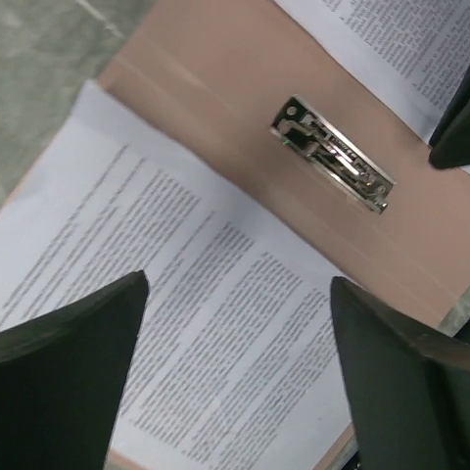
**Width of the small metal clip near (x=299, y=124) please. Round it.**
Just about 3 centimeters.

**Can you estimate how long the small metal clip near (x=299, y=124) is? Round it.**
Maybe 10 centimeters.

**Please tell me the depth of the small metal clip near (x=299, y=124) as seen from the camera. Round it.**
Estimated at 26 centimeters.

